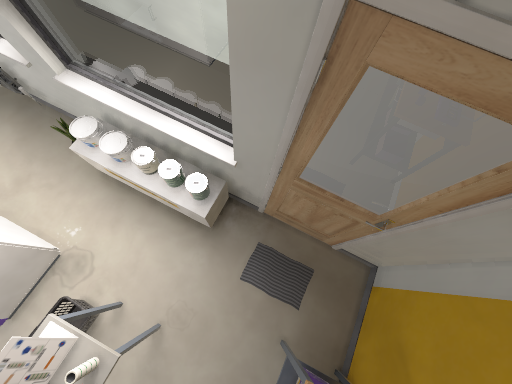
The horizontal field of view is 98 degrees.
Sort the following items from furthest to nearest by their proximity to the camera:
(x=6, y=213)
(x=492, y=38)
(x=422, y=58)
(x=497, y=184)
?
1. (x=6, y=213)
2. (x=497, y=184)
3. (x=422, y=58)
4. (x=492, y=38)

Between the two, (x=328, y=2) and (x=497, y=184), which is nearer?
(x=328, y=2)

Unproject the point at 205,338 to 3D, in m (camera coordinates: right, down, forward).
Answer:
(-0.444, 1.289, 1.968)

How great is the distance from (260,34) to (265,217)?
1.843 m

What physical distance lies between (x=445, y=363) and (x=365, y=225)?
80.5 cm

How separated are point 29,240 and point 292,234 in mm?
2314

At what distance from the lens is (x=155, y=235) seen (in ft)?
7.332

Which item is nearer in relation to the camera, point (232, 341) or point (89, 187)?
point (232, 341)

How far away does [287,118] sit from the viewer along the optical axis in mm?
954

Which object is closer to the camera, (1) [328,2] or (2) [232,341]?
(1) [328,2]

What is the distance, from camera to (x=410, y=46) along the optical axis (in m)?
0.555

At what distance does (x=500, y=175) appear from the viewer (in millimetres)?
745

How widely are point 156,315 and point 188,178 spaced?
50.41 inches

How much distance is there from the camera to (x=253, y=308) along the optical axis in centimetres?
207.5

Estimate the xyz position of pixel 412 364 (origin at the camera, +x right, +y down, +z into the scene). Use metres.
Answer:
(0.953, 1.051, 1.363)

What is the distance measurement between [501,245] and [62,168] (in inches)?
139.33

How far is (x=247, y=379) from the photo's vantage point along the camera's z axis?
1890 millimetres

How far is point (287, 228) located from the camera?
7.722 feet

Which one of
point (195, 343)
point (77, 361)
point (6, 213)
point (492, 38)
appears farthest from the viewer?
point (6, 213)

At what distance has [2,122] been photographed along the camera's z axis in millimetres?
2535

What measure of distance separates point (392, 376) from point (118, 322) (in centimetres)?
215.6

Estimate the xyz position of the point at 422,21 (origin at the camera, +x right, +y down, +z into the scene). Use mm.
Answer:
(368, -377, 495)

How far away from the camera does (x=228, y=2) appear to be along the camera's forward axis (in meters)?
0.663
